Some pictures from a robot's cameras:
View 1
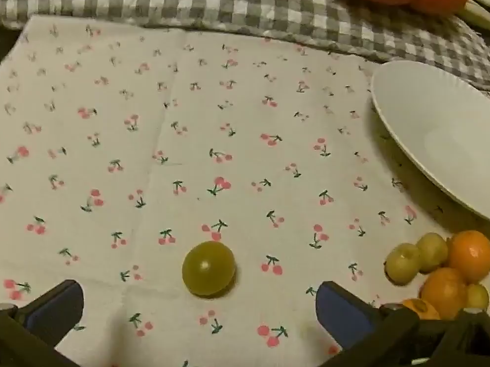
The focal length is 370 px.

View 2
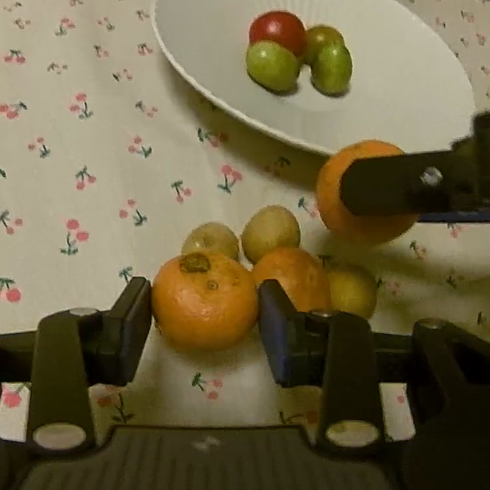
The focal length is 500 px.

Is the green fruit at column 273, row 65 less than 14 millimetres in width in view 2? No.
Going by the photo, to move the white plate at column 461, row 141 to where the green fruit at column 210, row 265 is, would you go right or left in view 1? Left.
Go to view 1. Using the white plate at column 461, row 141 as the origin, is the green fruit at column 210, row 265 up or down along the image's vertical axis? Down.
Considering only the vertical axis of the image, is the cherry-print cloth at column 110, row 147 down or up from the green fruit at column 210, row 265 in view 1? Up.
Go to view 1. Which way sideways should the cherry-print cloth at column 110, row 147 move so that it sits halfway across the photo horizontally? Right.
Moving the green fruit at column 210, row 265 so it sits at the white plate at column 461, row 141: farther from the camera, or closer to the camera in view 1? Farther.
